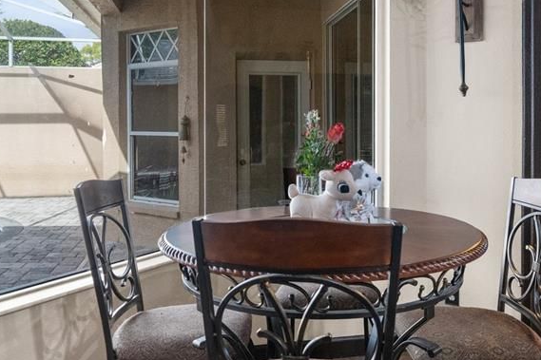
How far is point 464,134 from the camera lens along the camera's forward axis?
265 centimetres

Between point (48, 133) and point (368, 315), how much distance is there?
1541mm

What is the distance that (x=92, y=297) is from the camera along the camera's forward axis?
224 cm

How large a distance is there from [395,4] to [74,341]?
85.4 inches

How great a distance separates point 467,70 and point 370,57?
1.78 ft

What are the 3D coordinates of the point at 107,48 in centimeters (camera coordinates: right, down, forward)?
(-73, -60, 242)

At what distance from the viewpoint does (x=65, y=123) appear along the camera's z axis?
2.27m

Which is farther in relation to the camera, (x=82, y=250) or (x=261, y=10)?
(x=261, y=10)

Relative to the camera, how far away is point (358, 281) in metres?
1.25

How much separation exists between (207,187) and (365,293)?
1.03 metres

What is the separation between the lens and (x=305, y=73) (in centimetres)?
288

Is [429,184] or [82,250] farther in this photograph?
[429,184]

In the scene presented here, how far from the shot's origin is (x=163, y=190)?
2720mm

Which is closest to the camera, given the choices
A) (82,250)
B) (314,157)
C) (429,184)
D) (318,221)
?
(318,221)

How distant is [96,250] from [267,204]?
1.05 meters

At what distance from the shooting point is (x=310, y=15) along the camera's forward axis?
2.85 m

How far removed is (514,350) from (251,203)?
1.61 meters

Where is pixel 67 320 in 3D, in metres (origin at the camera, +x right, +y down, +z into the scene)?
(-0.75, 0.52, 2.14)

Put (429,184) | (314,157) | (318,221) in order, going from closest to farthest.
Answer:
(318,221) → (314,157) → (429,184)

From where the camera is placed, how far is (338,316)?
150 cm

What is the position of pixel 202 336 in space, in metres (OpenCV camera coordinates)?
(-0.21, 0.49, 1.76)

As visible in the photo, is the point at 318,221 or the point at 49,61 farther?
the point at 49,61

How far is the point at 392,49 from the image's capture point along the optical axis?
108 inches
